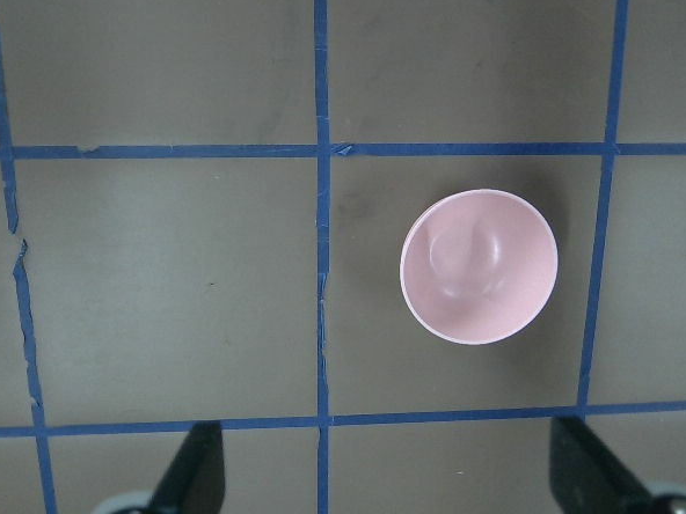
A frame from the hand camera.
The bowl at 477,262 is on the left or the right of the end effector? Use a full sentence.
To grasp the bowl at 477,262, the jaws have to slide right.
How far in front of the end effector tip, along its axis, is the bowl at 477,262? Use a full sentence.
Along the gripper's pointing direction, the bowl at 477,262 lies ahead of the fingertips by 11.6 in.
